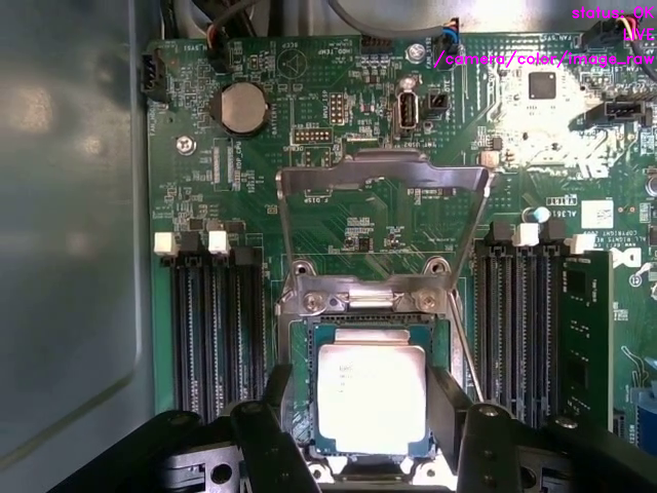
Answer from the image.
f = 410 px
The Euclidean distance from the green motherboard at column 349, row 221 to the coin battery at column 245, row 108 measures 6.1 centimeters.
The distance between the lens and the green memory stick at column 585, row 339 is 14.5 centimeters.
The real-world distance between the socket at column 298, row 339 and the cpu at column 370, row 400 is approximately 3.7 centimeters.
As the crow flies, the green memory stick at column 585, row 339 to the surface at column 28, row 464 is 17.7 centimeters.
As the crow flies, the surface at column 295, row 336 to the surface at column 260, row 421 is 7.3 centimeters.
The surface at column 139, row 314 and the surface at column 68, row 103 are 8.2 centimeters apart.
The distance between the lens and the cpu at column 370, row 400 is 16.0 centimeters.
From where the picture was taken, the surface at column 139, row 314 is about 16.2 centimeters away.
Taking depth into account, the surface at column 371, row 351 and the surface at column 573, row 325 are 7.8 centimeters apart.
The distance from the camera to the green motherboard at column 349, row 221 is 16.7 centimeters.
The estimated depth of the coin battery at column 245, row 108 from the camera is 16.1 centimeters.
